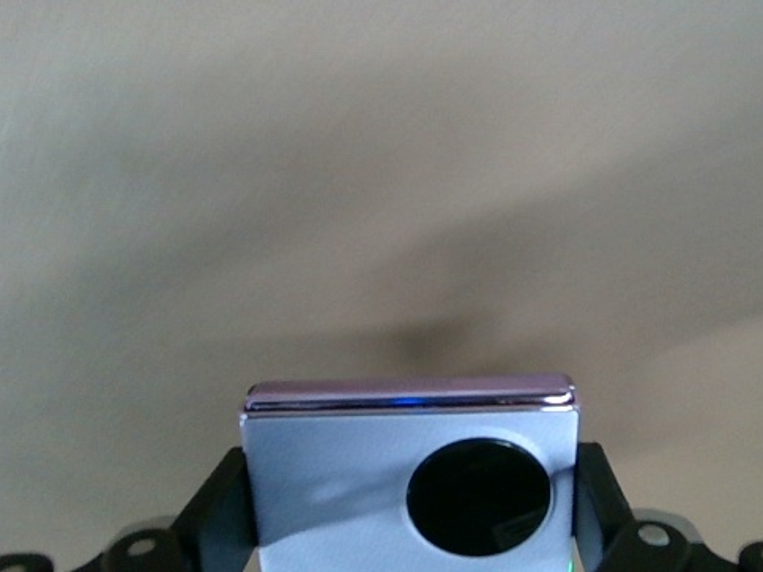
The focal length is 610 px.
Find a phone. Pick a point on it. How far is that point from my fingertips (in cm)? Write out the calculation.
Where the fingertips would meet: at (416, 462), depth ≈ 16.4 cm
Phone: at (412, 497), depth ≈ 13.1 cm
Forward = object depth - fingertip depth = 13.1 - 16.4 = -3.3 cm
Right of the fingertips ≈ 0.1 cm
Down from the fingertips ≈ -0.4 cm
Distance = √(forward² + right² + down²) = √((-3.3)² + 0.1² + (-0.4)²) = 3.3 cm
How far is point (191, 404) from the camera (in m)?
0.199
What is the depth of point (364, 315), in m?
0.192
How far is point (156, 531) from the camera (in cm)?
11.3
